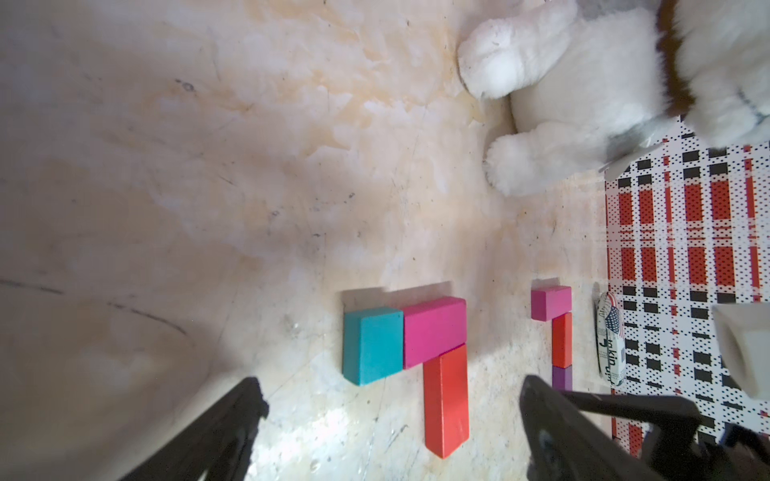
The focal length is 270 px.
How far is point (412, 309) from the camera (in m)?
0.157
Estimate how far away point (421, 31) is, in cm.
18.5
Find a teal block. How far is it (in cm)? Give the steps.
Location: (373, 346)
Edge pixels: (343, 346), (403, 346)
Span in pixels = 403 - 343 = 60 px
True span ≈ 3.1 cm
Distance = focal length × true span / span in pixels = 270 × 3.1 / 60 = 13.9 cm
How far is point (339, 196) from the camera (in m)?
0.137
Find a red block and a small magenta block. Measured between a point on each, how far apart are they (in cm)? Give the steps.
Red block: at (445, 371), depth ≈ 17.0 cm
Small magenta block: at (552, 299), depth ≈ 29.4 cm
Offset in the image plane ≈ 14.3 cm
Depth offset = 29.4 - 17.0 = 12.4 cm
Straight-line distance = √(offset in the image plane² + depth offset²) = √(14.3² + 12.4²) = 18.9 cm
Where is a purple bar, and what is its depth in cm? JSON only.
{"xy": [562, 373], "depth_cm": 32.2}
